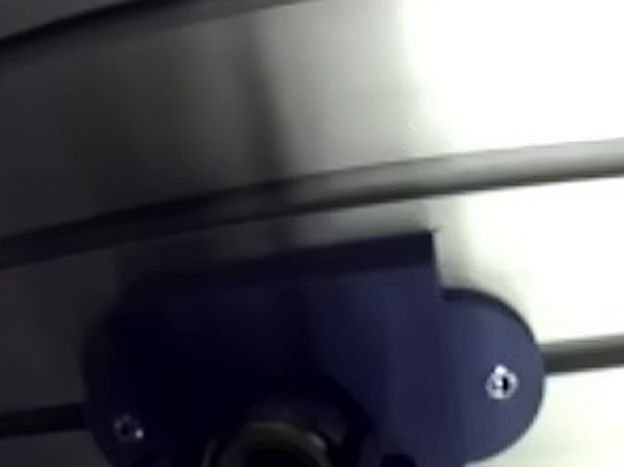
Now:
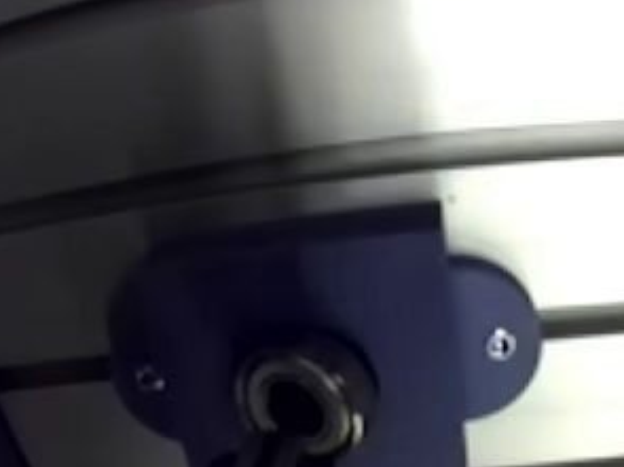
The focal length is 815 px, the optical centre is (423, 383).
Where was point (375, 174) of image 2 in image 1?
[362, 203]
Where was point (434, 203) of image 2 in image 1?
[425, 234]
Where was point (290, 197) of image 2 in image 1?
[275, 230]
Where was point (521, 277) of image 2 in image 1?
[521, 310]
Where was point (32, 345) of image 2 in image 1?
[4, 394]
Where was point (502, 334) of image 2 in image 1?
[502, 372]
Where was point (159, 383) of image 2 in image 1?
[138, 433]
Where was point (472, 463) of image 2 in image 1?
out of view
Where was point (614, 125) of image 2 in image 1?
[614, 144]
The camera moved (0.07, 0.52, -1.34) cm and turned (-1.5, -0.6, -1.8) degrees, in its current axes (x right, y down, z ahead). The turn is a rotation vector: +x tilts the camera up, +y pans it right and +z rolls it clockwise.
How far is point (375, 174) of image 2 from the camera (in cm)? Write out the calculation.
Same point in image 1: (362, 203)
Lens distortion: small
With the camera's turn undone = (362, 203) rotated by (1.5, 0.6, 1.8) degrees = (376, 179)
Shift in y = 179 - 174 = 5 px, too small to triangulate
Depth: about 20.1 cm
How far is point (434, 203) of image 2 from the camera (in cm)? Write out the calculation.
Same point in image 1: (425, 234)
Lens distortion: small
With the camera's turn undone = (425, 234) rotated by (1.5, 0.6, 1.8) degrees = (439, 212)
Shift in y = 212 - 203 = 9 px, too small to triangulate
Depth: about 19.8 cm
